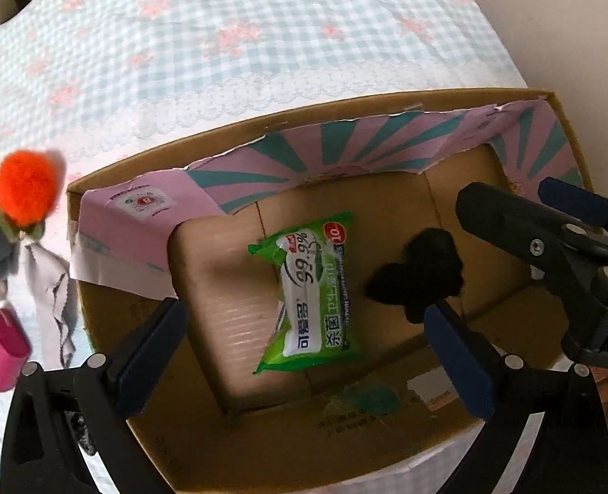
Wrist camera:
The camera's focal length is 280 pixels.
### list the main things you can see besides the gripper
cardboard box, wipes pack, black fuzzy item, pompom, checked tablecloth

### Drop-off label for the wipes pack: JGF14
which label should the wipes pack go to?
JGF14

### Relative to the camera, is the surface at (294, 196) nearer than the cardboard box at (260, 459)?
No.

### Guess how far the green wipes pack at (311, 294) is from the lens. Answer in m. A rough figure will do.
Somewhere near 0.16 meters.

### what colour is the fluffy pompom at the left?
orange-red

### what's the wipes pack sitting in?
a cardboard box

